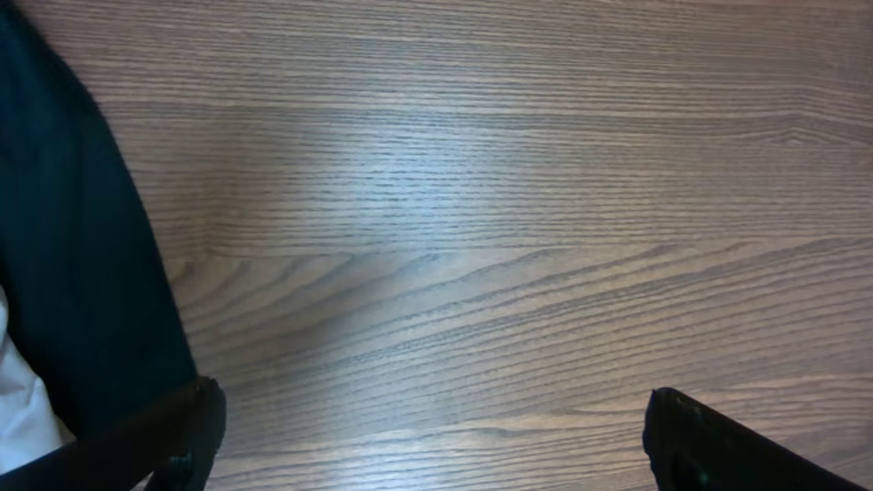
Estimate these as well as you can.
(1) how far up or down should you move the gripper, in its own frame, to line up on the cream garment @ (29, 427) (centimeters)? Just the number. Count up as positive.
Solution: -10.1
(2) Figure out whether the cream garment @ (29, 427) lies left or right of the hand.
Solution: left
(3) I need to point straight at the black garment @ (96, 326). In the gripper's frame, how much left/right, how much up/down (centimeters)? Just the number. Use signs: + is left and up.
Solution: [18.4, -7.0]
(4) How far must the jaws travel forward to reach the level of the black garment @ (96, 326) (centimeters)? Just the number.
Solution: 12.2
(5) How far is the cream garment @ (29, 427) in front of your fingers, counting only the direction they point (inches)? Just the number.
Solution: 3.2
